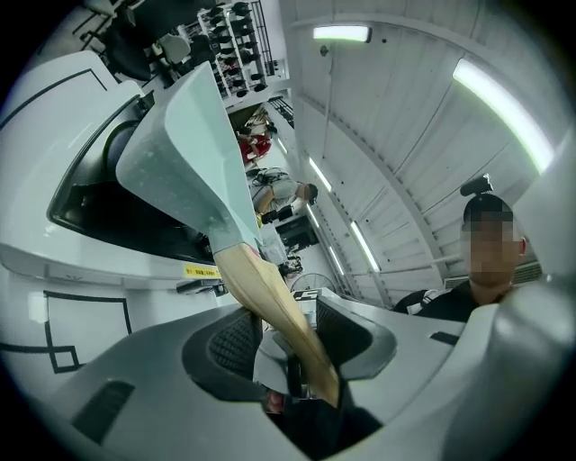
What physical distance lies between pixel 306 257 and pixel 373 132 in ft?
12.358

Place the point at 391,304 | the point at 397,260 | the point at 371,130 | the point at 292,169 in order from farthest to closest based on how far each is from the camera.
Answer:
1. the point at 292,169
2. the point at 391,304
3. the point at 397,260
4. the point at 371,130

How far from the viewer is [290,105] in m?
4.256

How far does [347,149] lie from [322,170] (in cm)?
145.3

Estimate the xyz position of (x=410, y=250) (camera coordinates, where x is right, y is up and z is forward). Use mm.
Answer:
(2128, -320, 1885)

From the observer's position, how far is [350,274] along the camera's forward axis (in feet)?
13.670

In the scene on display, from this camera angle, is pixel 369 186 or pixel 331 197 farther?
pixel 331 197

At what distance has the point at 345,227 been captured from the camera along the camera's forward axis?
3877 mm

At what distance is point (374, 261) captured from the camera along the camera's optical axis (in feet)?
8.327

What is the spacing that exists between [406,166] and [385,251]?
5.983ft

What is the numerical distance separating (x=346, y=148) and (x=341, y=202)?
61.07 inches

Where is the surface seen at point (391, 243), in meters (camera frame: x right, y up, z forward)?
(2.053, -0.222, 2.316)

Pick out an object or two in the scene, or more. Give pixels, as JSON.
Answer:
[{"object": "pan handle", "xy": [270, 296]}]

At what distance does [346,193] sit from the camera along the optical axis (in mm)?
3218

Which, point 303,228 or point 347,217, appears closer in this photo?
point 347,217

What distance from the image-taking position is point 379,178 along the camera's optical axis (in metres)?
2.037

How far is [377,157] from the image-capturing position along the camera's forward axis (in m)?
1.843

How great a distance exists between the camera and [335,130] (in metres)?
2.347
